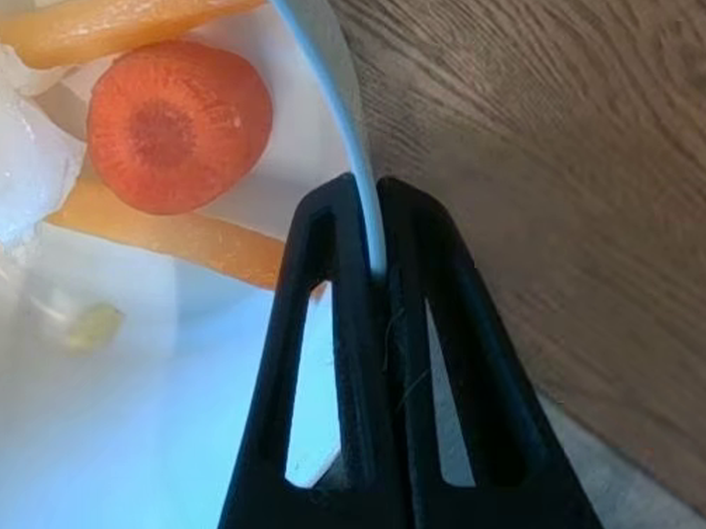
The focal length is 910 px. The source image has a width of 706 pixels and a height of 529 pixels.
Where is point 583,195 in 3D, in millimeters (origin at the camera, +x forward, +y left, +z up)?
(555, -138, 42)

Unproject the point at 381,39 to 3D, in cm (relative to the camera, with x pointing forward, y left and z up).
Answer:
(51.0, -1.5, 12.8)

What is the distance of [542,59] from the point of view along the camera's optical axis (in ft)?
1.658

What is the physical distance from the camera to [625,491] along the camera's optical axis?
0.717 meters

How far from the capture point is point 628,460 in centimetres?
69.2

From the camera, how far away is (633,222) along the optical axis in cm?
56.3

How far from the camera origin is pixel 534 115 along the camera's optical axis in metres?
0.527

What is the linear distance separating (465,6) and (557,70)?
0.064m

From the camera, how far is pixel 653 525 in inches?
29.05

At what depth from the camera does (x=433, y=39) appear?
507 mm

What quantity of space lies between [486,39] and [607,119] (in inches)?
3.33

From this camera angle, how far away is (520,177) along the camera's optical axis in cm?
55.4

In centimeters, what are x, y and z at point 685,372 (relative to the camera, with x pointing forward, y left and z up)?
(63.1, -22.5, -7.3)

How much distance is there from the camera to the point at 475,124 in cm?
53.5
